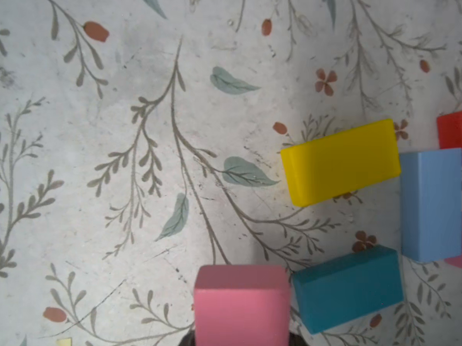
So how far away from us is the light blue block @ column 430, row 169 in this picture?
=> Approximately 14.6 cm
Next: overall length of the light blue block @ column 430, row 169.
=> Approximately 6.0 cm
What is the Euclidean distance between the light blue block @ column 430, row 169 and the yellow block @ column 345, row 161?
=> Approximately 5.3 cm
